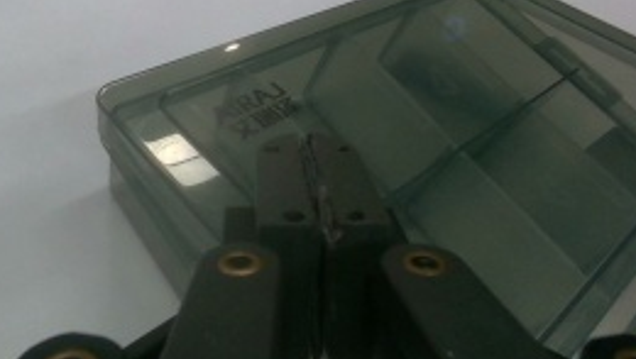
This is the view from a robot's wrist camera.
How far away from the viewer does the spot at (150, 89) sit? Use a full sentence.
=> From the look of it, the spot at (150, 89) is 0.160 meters from the camera.
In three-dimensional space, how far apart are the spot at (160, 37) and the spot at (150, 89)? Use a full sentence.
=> distance from the spot at (160, 37) to the spot at (150, 89) is roughly 0.075 meters
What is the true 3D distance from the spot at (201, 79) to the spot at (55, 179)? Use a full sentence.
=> In the real scene, the spot at (201, 79) and the spot at (55, 179) are separated by 0.061 meters, point to point.
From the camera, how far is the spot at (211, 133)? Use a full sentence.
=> Looking through the camera, the spot at (211, 133) is about 0.161 meters away.
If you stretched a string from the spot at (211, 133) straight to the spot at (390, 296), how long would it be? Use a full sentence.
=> The distance of the spot at (211, 133) from the spot at (390, 296) is about 0.104 meters.
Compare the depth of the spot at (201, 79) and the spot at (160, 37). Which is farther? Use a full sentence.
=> From the camera's viewpoint, the farther of the spot at (201, 79) and the spot at (160, 37) is the spot at (160, 37).
